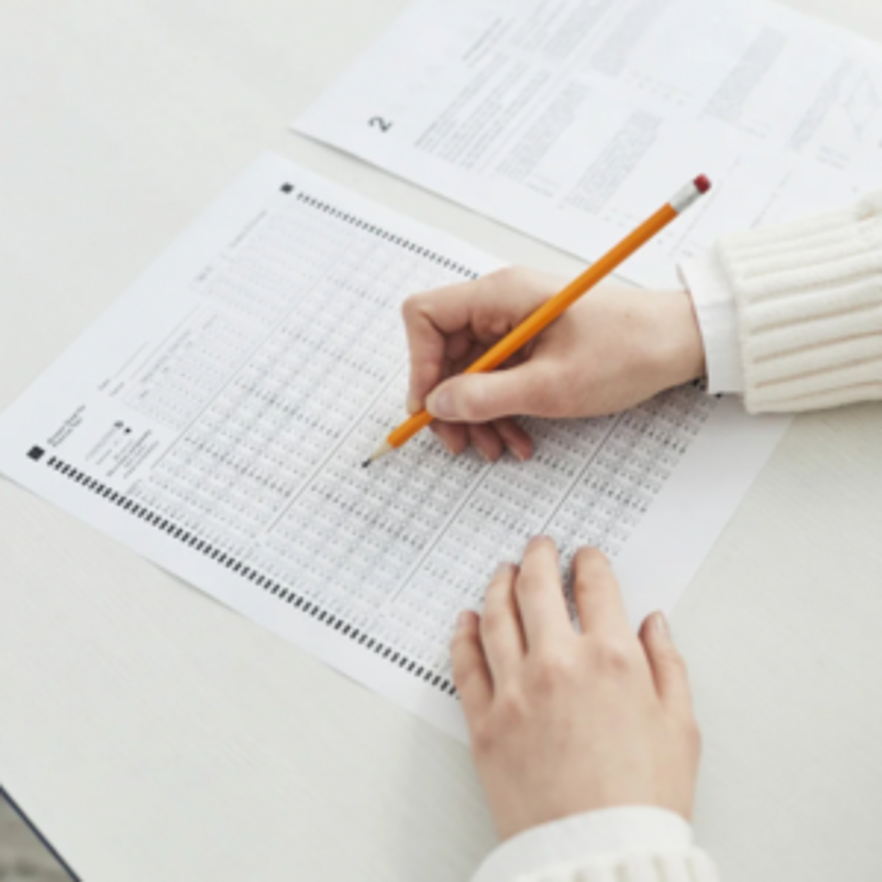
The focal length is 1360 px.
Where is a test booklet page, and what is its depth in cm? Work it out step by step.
Position in the image: (295, 433)
Endpoints: (42, 374), (712, 539)
Size in pixels = sqrt((712 - 42)^2 + (539 - 374)^2) = 690 px
Actual size: about 29.4 cm
Distance = focal length * actual size / size in pixels = 1360 * 29.4 / 690 = 57.9 cm
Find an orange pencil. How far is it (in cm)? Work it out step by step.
Position in the image: (560, 304)
Endpoints: (366, 465), (707, 180)
Size in pixels = sqrt((707 - 366)^2 + (465 - 180)^2) = 444 px
Actual size: about 18.4 cm
Distance = focal length * actual size / size in pixels = 1360 * 18.4 / 444 = 56.4 cm
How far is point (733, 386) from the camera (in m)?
0.588
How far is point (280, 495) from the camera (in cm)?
57.0
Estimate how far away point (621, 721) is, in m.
0.502
